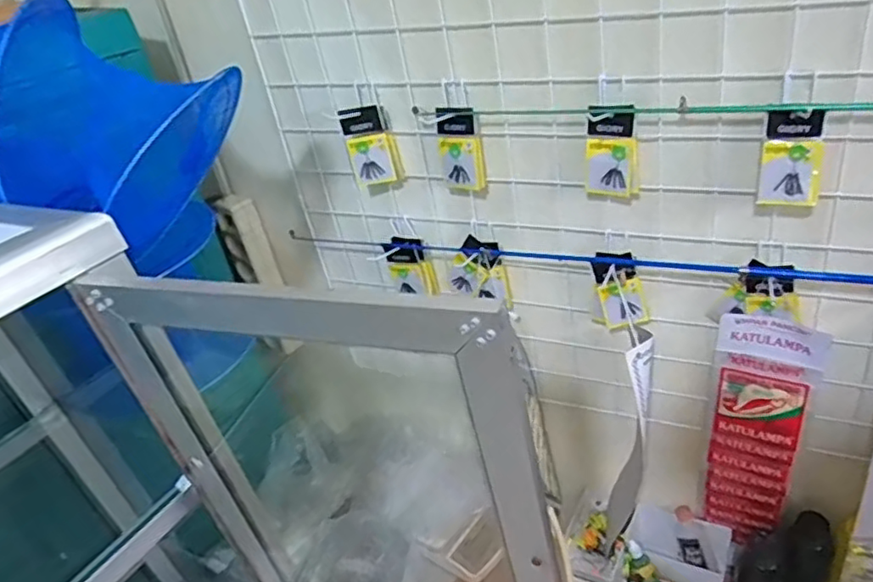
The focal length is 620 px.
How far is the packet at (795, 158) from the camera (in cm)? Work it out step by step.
Edge pixels: (796, 110), (786, 206)
True span ≈ 8.9 cm
Span in the image = √((796 - 786)² + (206 - 110)²) = 97 px
Depth = focal length · true span / span in the image = 620 · 8.9 / 97 = 56.9 cm
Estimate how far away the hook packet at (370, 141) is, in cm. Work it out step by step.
Edge pixels: (360, 106), (382, 185)
True span ≈ 9.9 cm
Span in the image = √((382 - 360)² + (185 - 106)²) = 82 px
Depth = focal length · true span / span in the image = 620 · 9.9 / 82 = 74.9 cm
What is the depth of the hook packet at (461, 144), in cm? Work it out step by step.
Edge pixels: (454, 107), (466, 191)
True span ≈ 9.8 cm
Span in the image = √((466 - 454)² + (191 - 107)²) = 85 px
Depth = focal length · true span / span in the image = 620 · 9.8 / 85 = 71.5 cm
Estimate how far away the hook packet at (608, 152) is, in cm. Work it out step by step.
Edge pixels: (611, 105), (611, 197)
True span ≈ 9.6 cm
Span in the image = 197 - 105 = 92 px
Depth = focal length · true span / span in the image = 620 · 9.6 / 92 = 64.7 cm
